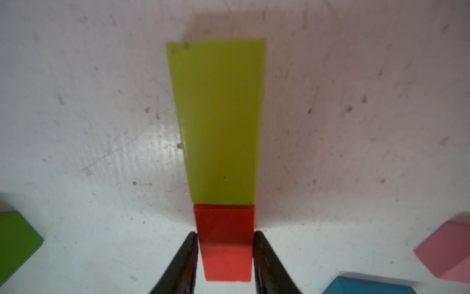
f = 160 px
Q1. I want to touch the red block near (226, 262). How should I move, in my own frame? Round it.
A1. left: 0.00 m / down: 0.01 m / back: 0.00 m

